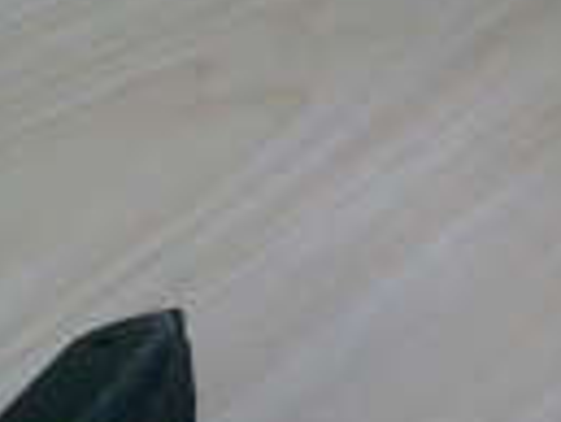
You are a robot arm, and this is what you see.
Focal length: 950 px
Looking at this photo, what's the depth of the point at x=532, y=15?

about 24.4 centimeters

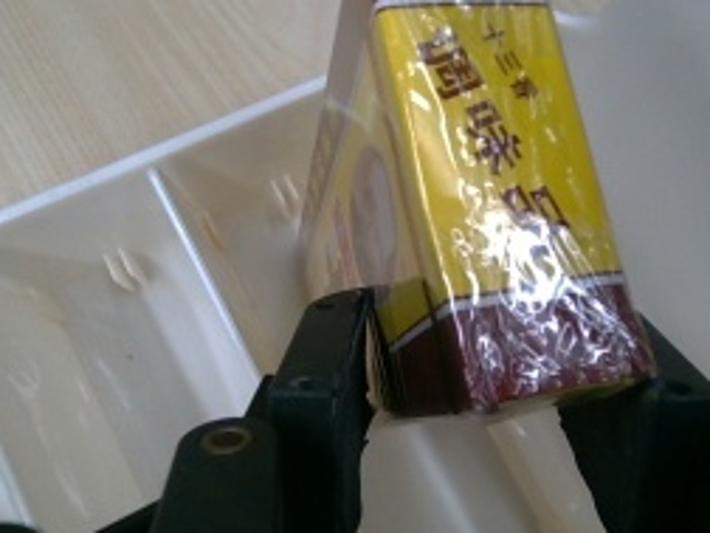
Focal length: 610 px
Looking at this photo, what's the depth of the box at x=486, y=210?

about 6.6 centimeters

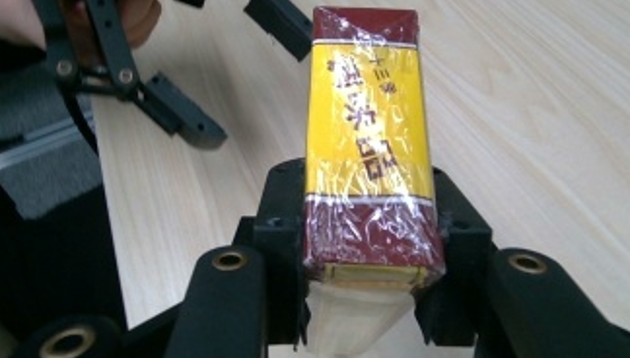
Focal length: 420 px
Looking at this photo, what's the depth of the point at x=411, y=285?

about 7.6 centimeters

